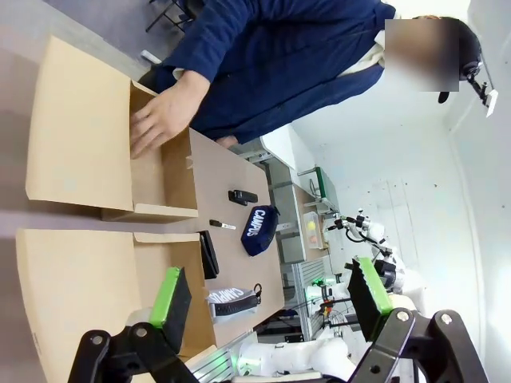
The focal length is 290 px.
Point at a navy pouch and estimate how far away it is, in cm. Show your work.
Pixel: (257, 231)
Edge pixels: (245, 225), (274, 235)
Apparent size = sqrt((274 - 245)^2 + (235 - 225)^2) = 31 px
Physical size ≈ 11.2 cm
Depth = focal length * physical size / apparent size = 290 * 11.2 / 31 = 104.8 cm
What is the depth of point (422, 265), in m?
3.024
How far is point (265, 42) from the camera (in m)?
0.659
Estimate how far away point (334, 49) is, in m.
0.644
